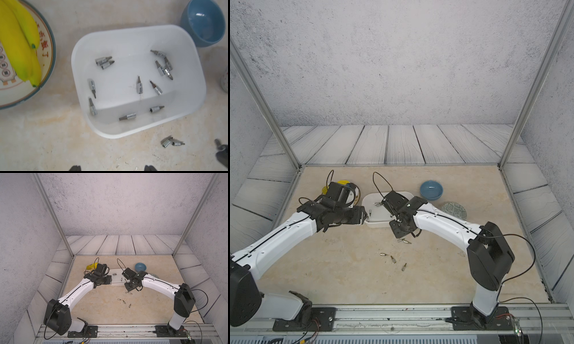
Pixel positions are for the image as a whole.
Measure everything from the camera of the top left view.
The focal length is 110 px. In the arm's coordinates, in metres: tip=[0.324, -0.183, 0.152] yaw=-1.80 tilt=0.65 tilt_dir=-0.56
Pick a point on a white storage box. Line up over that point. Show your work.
White storage box: pixel (128, 43)
Going straight down, the gripper lands at: (91, 139)
Error right in the picture ~ 0.064 m
Error up in the picture ~ 0.175 m
Picture right, in the arm's axes = (cos(yaw), sin(yaw)) = (cos(-1.80), sin(-1.80)) = (-0.227, -0.974)
Picture up, in the arm's axes = (-sin(yaw), cos(yaw)) = (0.974, -0.227)
Move = error right * picture right + error up * picture up = 0.064 * (-0.227, -0.974) + 0.175 * (0.974, -0.227) = (0.156, -0.102) m
New position = tip + move = (0.324, -0.183) + (0.156, -0.102) = (0.480, -0.285) m
Distance to move = sqrt(0.156**2 + (-0.102)**2) = 0.186 m
Already lined up (within 0.02 m)? 0.186 >= 0.02, so no
